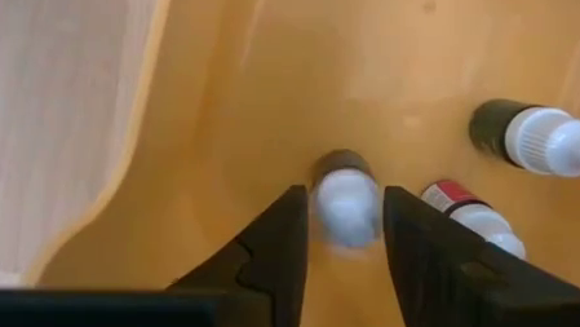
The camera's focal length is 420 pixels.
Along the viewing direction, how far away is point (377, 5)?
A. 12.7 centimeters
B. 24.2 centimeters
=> A.
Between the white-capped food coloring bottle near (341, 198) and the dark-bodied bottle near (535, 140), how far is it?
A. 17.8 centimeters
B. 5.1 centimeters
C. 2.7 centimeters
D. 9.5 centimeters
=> B.
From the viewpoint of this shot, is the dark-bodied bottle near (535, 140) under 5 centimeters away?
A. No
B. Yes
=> A.
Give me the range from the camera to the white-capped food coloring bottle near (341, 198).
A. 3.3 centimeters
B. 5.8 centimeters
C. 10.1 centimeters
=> C.
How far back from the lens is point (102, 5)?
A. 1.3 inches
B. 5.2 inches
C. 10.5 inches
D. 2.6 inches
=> B.
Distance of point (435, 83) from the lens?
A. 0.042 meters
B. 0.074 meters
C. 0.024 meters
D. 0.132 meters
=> D.
